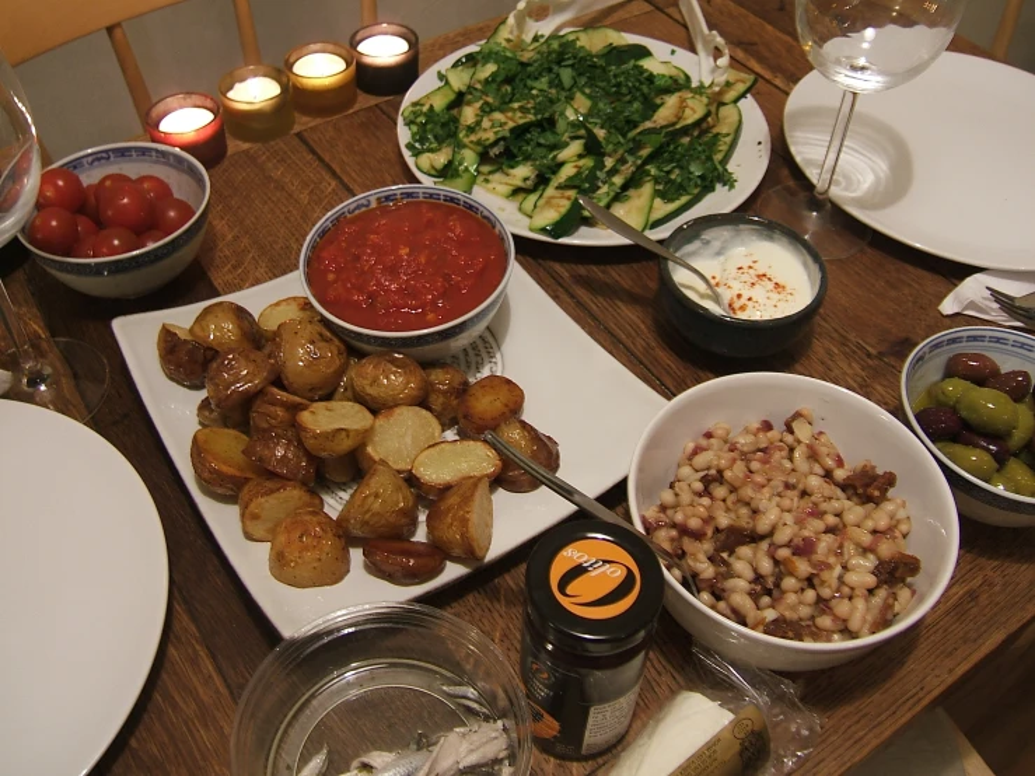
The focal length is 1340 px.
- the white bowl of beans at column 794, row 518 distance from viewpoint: 67 cm
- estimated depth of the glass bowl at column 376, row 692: 65 cm
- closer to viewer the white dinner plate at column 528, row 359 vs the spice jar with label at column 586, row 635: the spice jar with label
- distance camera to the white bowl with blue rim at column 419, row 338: 74 cm
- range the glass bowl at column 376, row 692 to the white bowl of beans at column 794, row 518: 22 cm
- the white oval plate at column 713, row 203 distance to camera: 89 cm
